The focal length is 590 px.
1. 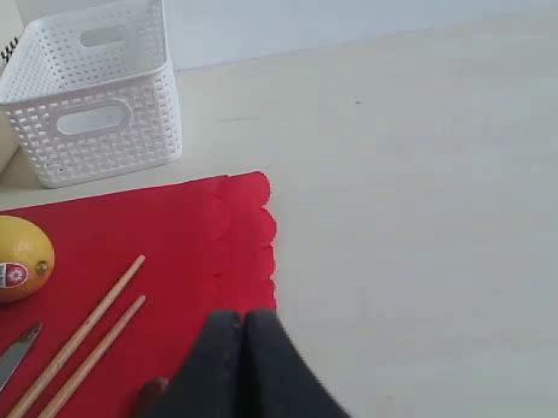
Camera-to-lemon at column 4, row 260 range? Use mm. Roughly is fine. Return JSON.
{"value_mm": 364}

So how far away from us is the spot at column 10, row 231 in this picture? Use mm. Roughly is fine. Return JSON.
{"value_mm": 374}

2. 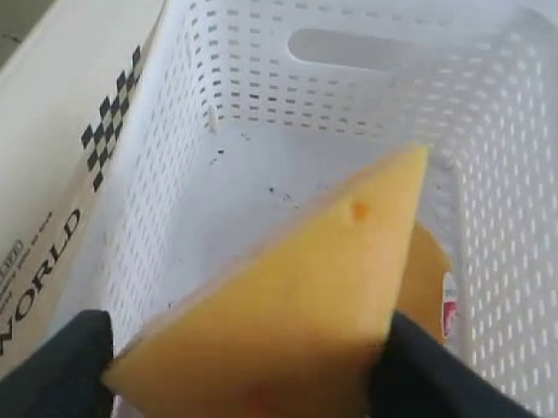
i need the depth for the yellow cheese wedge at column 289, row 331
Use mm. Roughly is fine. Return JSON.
{"value_mm": 104}

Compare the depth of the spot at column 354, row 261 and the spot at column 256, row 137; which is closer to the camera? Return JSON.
{"value": "spot at column 354, row 261"}

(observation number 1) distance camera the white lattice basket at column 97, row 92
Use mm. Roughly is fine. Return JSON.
{"value_mm": 457}

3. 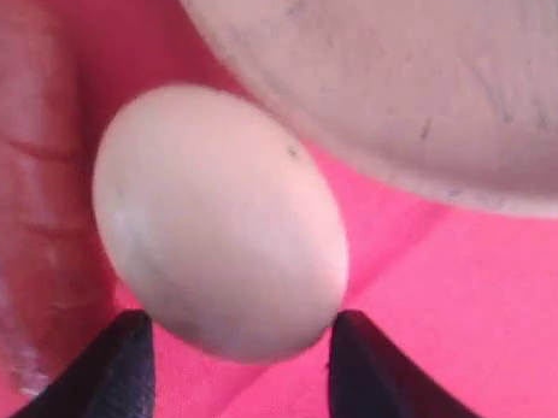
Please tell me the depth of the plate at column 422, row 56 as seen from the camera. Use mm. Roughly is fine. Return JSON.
{"value_mm": 117}

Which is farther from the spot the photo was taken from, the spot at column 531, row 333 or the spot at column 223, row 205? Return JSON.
{"value": "spot at column 531, row 333"}

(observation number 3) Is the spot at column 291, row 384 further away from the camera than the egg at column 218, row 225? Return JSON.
{"value": true}

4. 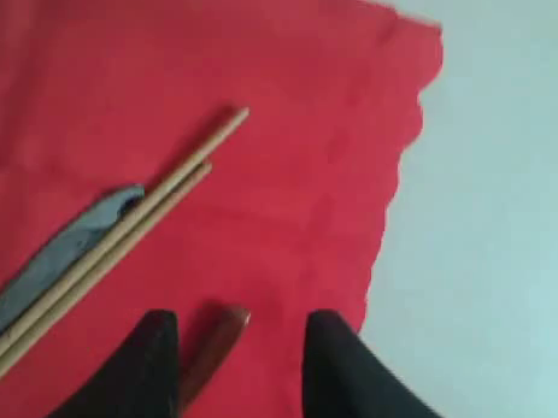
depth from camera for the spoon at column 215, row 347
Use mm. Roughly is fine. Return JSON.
{"value_mm": 293}

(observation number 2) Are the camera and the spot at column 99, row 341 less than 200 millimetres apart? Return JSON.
{"value": true}

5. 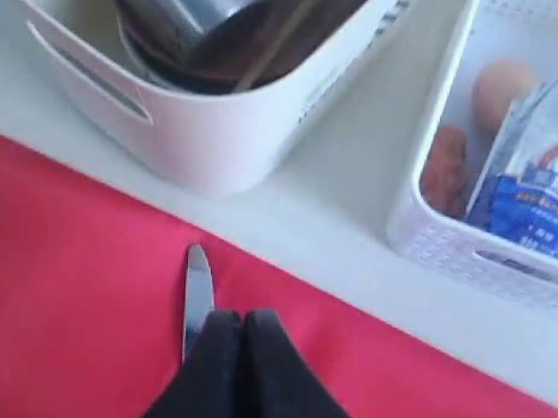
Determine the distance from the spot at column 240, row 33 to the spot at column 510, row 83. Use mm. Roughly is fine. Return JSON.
{"value_mm": 164}

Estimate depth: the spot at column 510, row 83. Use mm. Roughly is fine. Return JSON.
{"value_mm": 363}

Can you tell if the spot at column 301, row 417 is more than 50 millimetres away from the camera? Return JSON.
{"value": true}

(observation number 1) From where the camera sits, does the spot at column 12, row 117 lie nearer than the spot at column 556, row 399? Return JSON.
{"value": false}

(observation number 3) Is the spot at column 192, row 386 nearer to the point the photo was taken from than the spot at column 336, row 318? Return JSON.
{"value": false}

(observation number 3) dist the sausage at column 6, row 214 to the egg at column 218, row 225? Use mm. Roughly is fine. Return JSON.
{"value_mm": 48}

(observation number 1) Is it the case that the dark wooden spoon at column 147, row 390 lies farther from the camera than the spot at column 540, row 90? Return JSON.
{"value": false}

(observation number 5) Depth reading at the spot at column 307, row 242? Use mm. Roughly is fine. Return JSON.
{"value_mm": 361}

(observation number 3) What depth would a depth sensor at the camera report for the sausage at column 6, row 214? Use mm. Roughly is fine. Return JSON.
{"value_mm": 116}

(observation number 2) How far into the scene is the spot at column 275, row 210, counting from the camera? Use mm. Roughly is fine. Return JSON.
{"value_mm": 276}

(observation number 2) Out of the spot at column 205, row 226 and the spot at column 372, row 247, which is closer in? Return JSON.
{"value": "spot at column 372, row 247"}

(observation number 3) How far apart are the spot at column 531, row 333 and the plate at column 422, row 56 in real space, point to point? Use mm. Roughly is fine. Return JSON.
{"value_mm": 63}

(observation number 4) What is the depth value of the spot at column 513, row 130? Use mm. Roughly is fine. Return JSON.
{"value_mm": 337}

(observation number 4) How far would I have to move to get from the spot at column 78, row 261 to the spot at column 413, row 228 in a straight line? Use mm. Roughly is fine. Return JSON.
{"value_mm": 172}

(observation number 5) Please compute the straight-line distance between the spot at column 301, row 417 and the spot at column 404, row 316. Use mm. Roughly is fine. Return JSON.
{"value_mm": 281}

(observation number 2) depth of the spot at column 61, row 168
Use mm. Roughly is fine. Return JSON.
{"value_mm": 174}

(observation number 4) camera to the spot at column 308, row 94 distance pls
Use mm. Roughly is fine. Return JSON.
{"value_mm": 309}

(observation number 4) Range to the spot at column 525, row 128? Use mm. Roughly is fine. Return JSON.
{"value_mm": 339}

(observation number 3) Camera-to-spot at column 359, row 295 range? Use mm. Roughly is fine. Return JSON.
{"value_mm": 132}

